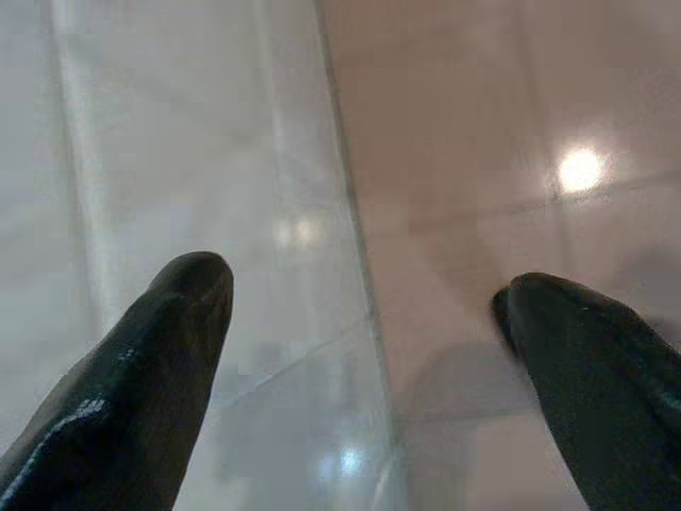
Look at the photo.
**Question:** If I'm looking through this camera, how far away is the spot at pixel (211, 260)?
**Answer:** 9.5 centimeters

**Question:** Where along the depth axis is the spot at pixel (19, 114), counting from the camera?
**Answer:** 18.5 centimeters

**Question:** Depth-wise, which is further back, the spot at pixel (146, 429) or the spot at pixel (399, 442)?
**Answer:** the spot at pixel (399, 442)

**Question:** How far is the spot at pixel (565, 412) from where the picture was taken?
**Answer:** 8.0 centimeters

